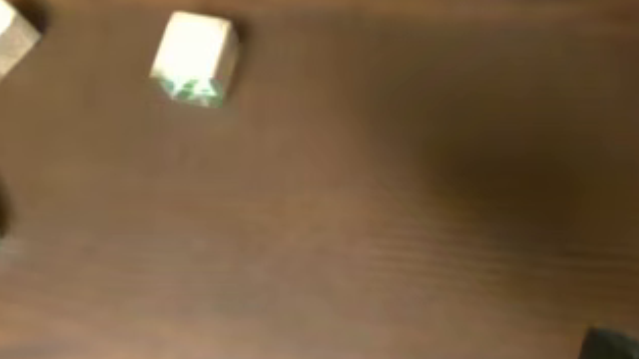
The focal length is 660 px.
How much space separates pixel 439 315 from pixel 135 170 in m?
0.16

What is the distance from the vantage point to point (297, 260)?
307 millimetres

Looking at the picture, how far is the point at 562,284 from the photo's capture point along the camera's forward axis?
297mm

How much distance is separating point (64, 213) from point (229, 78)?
0.11 metres

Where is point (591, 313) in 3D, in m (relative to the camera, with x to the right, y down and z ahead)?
(0.111, 0.055, 0.293)

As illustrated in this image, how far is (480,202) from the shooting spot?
308 millimetres

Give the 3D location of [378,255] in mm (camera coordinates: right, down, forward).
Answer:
(25, 34, 305)

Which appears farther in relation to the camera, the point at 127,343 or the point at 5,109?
the point at 5,109

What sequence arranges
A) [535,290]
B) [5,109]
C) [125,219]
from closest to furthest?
[535,290] → [125,219] → [5,109]

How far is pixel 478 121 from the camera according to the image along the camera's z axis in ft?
1.04

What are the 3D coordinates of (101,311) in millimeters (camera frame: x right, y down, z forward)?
(-104, 63, 307)

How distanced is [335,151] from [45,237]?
150 millimetres

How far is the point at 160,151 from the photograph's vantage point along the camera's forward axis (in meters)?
0.33

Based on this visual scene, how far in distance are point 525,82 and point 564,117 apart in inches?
0.91

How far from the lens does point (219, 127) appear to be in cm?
32.6

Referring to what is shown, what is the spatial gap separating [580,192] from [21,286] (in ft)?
0.86

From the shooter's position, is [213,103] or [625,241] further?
[213,103]

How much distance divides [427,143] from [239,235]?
0.319 feet

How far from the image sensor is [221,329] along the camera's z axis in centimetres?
30.1

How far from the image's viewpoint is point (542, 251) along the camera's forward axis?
0.30 metres

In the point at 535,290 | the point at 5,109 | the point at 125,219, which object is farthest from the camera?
the point at 5,109

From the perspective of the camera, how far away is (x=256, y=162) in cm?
32.1

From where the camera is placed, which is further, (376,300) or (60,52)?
(60,52)
